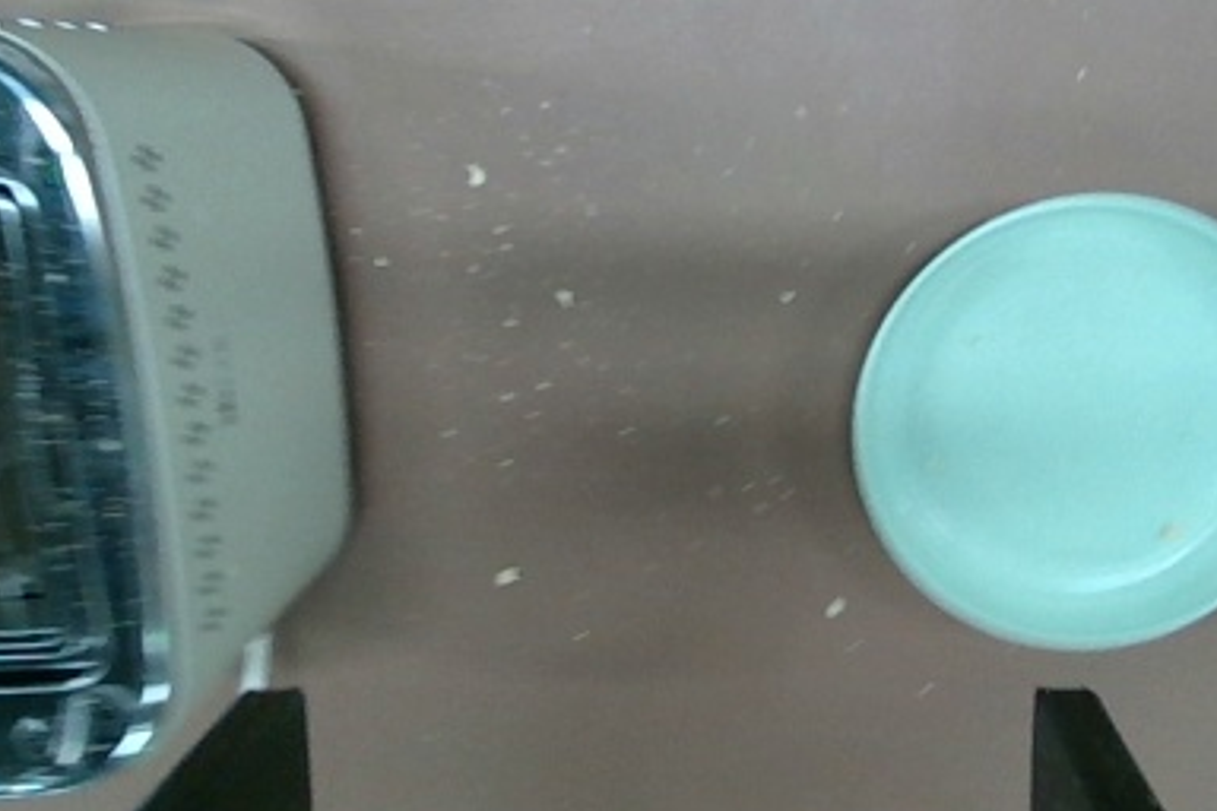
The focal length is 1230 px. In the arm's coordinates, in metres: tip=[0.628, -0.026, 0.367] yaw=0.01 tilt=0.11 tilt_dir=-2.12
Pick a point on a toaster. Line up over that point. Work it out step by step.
Toaster: pixel (39, 403)
Where the gripper would land: (777, 240)
Error right in the image ≈ -0.216 m
Error up in the image ≈ -0.016 m
Image right, in the arm's axes = (cos(yaw), sin(yaw)) = (cos(0.01), sin(0.01)) = (1.000, 0.010)
Image up, in the arm's axes = (-sin(yaw), cos(yaw)) = (-0.010, 1.000)
Move = error right * image right + error up * image up = -0.216 * (1.000, 0.010) + (-0.016) * (-0.010, 1.000) = (-0.216, -0.018) m
Target = tip + move = (0.628, -0.026) + (-0.216, -0.018) = (0.412, -0.044) m
Distance to move = sqrt((-0.216)^2 + (-0.018)^2) = 0.217 m
Lined up already (within 0.02 m)? 0.217 >= 0.02, so no
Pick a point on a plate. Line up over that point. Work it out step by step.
Plate: pixel (1091, 397)
Where the gripper would land: (777, 240)
Error right in the image ≈ 0.136 m
Error up in the image ≈ -0.071 m
Image right, in the arm's axes = (cos(yaw), sin(yaw)) = (cos(0.01), sin(0.01)) = (1.000, 0.010)
Image up, in the arm's axes = (-sin(yaw), cos(yaw)) = (-0.010, 1.000)
Move = error right * image right + error up * image up = 0.136 * (1.000, 0.010) + (-0.071) * (-0.010, 1.000) = (0.137, -0.070) m
Target = tip + move = (0.628, -0.026) + (0.137, -0.070) = (0.765, -0.096) m
Distance to move = sqrt(0.137^2 + (-0.070)^2) = 0.154 m
Lined up already (within 0.02 m)? 0.154 >= 0.02, so no
